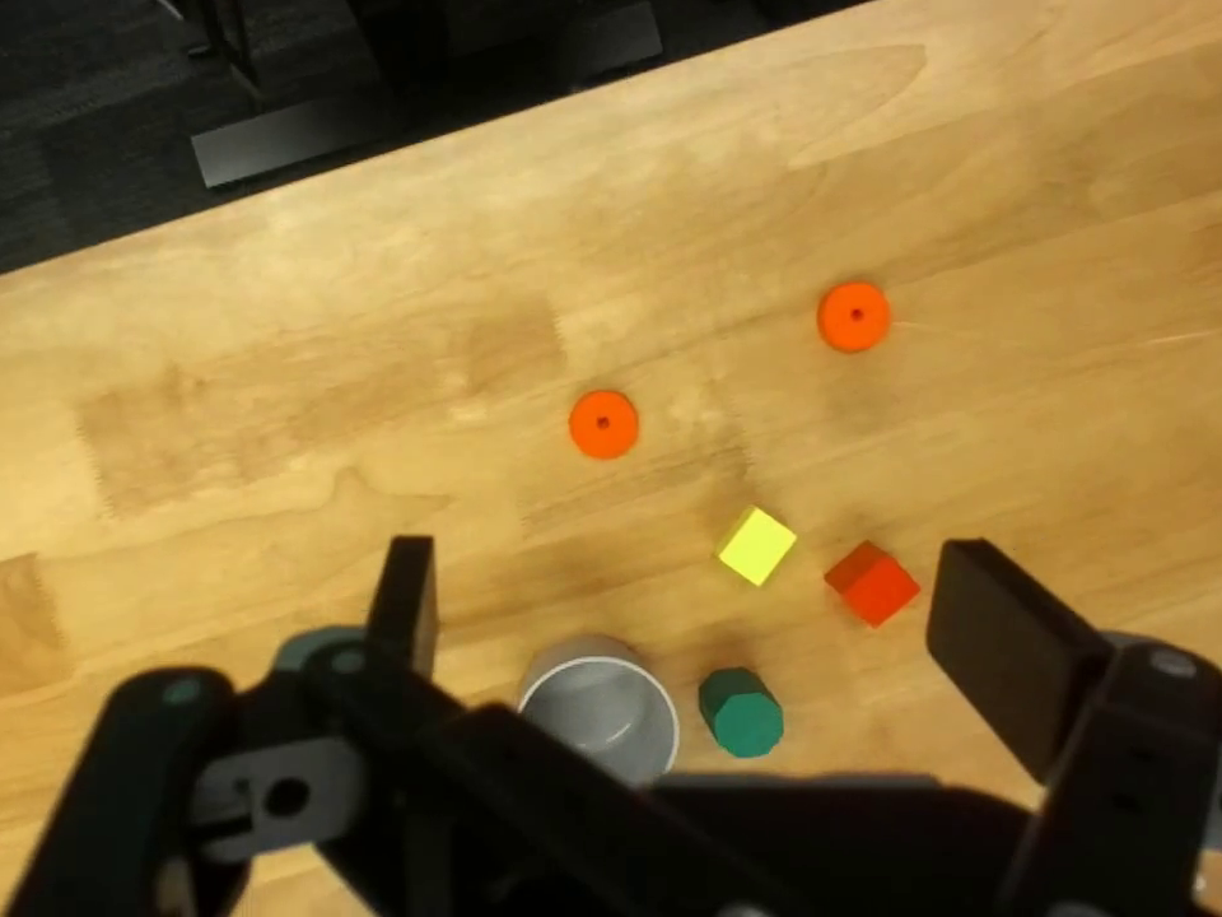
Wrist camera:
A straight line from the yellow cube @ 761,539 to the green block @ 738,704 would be 9.0 centimetres long.
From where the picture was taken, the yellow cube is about 49.9 centimetres away.
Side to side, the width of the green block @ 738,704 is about 3.7 centimetres.
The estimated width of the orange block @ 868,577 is 3.8 centimetres.
